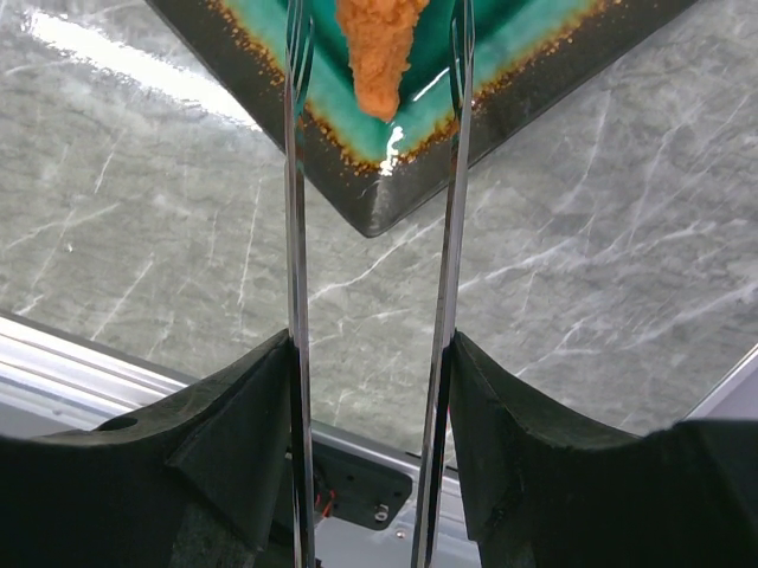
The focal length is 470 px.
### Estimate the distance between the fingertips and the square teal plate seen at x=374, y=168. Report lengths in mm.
roughly 112mm

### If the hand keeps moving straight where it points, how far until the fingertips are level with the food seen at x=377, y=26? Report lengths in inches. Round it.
Still 4in.

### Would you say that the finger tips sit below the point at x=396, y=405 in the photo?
No.

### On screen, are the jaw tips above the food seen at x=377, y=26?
No.

